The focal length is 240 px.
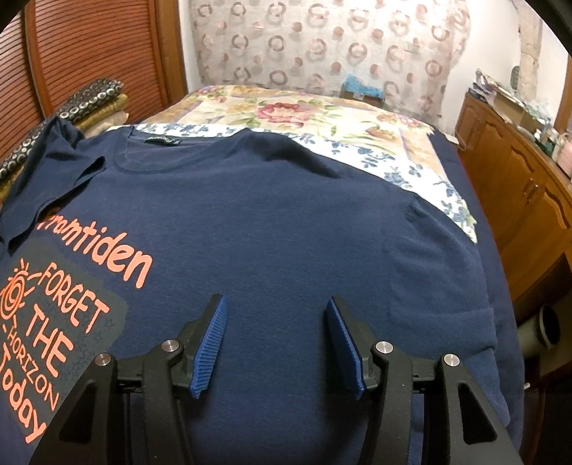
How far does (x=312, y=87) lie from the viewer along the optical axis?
1.70 meters

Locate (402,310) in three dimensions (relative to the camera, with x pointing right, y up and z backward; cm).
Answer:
(6.8, -4.4, -12.1)

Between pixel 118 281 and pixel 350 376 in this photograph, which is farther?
pixel 118 281

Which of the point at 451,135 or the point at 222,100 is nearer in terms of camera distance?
the point at 222,100

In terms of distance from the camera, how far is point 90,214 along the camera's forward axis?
167 millimetres

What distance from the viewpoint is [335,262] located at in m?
0.14

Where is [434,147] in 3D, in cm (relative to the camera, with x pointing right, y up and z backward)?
(67.6, 38.8, -88.7)

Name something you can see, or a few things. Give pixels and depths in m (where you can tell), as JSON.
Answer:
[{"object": "navy T-shirt", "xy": [267, 222], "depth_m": 0.165}, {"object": "wooden cabinet", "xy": [523, 183]}, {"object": "bed", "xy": [290, 109], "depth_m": 1.032}]

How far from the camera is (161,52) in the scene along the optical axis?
2.925 feet

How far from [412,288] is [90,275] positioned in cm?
22.0

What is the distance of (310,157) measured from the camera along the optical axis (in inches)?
8.10

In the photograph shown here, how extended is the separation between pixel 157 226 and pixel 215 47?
2.21 m

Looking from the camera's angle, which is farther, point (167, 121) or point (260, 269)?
point (167, 121)

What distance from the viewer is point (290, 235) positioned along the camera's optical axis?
6.21 inches

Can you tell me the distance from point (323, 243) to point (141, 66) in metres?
1.30

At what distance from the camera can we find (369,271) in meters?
0.14

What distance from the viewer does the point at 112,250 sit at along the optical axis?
14.4 cm

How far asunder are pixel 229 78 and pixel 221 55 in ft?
0.80
